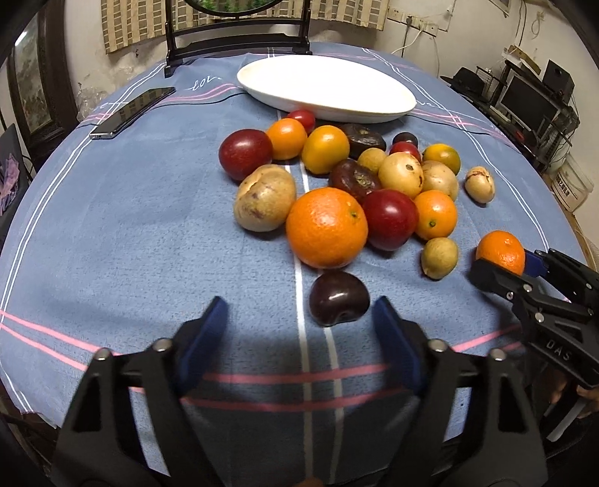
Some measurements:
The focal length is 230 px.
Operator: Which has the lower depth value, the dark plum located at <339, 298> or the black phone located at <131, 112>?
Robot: dark plum
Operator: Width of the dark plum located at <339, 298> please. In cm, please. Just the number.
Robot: 3.0
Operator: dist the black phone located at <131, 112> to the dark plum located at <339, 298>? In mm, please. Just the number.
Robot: 372
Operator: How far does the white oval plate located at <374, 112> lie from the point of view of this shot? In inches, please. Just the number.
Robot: 8.0
